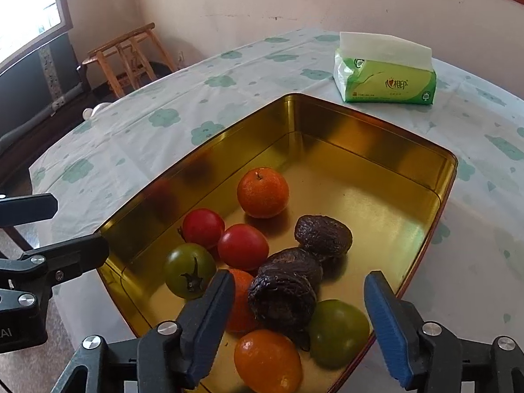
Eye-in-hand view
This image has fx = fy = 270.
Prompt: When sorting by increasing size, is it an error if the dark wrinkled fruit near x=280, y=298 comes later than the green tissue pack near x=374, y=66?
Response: yes

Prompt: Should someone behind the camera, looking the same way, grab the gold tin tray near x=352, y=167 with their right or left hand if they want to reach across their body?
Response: left

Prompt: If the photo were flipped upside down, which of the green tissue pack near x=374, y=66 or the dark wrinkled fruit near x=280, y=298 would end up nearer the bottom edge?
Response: the green tissue pack

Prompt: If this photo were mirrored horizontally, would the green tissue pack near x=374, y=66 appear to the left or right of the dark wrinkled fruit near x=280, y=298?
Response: left

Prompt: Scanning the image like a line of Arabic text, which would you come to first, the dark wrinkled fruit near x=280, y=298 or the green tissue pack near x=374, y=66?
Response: the green tissue pack

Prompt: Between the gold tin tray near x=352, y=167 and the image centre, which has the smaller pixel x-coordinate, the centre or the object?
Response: the centre

